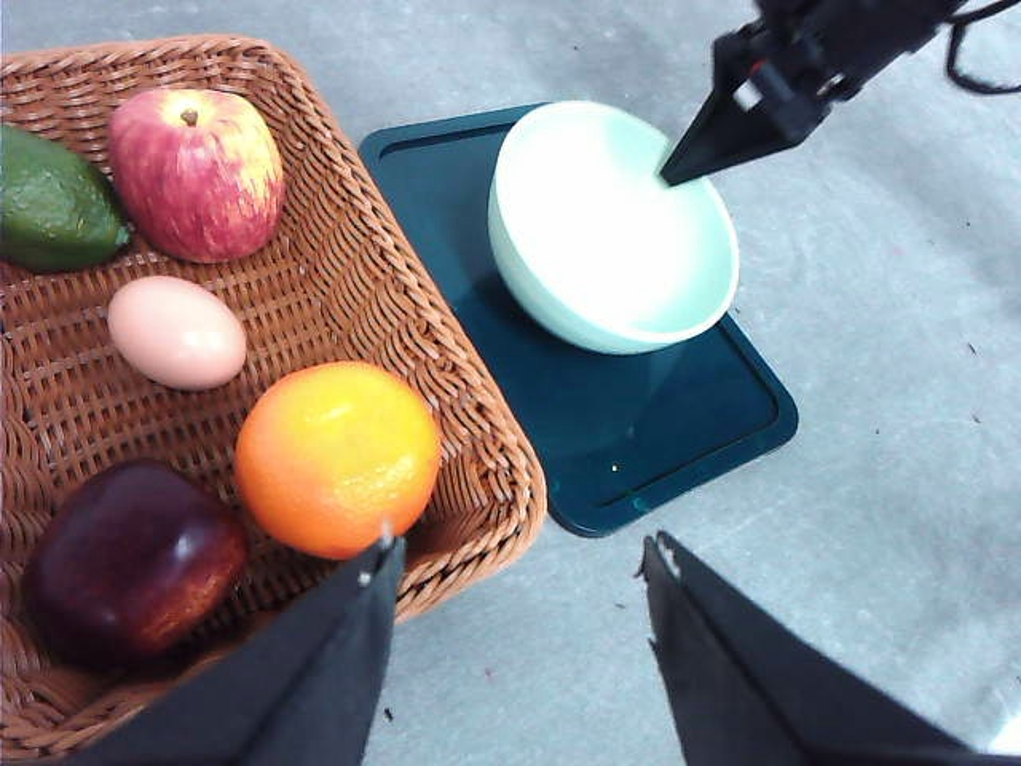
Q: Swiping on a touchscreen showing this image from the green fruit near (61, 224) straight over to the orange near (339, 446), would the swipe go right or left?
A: right
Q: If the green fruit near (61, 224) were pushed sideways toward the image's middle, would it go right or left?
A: right
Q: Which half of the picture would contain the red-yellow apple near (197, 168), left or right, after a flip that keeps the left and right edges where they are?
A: left
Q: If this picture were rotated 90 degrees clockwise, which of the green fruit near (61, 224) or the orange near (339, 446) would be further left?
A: the orange
